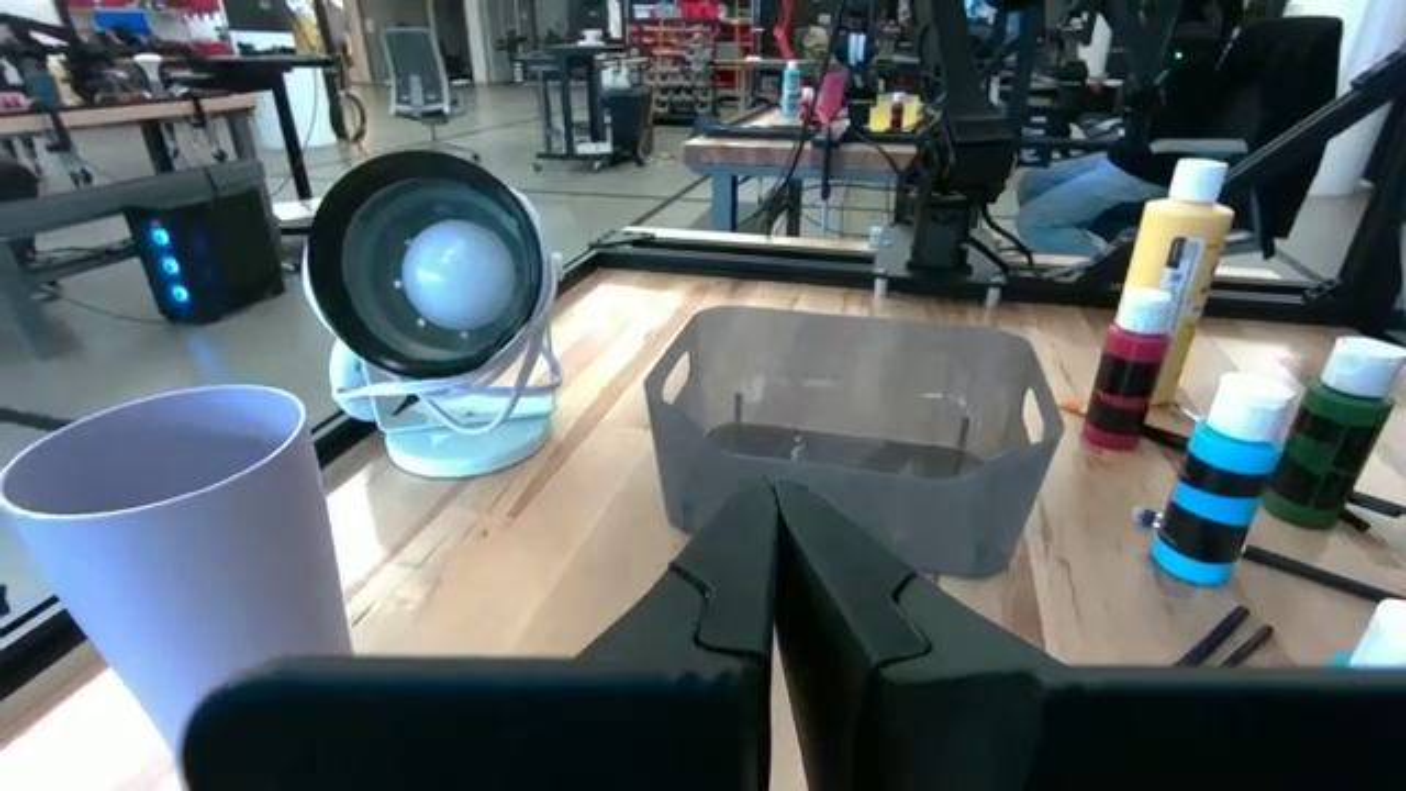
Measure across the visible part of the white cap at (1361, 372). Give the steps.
Actual size ≈ 2.7 cm
Edges: (1354, 394), (1372, 340)
Size in pixels = √((1372 − 1354)² + (394 − 340)²) = 57 px
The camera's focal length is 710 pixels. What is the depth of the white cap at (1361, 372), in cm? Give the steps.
Distance = focal length × actual size ÷ size in pixels = 710 × 2.7 ÷ 57 = 33.6 cm
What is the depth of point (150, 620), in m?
0.198
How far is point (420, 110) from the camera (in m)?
3.932
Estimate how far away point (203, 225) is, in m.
3.047
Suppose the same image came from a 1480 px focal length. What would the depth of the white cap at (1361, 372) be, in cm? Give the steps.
Distance = focal length × actual size ÷ size in pixels = 1480 × 2.7 ÷ 57 = 70.1 cm
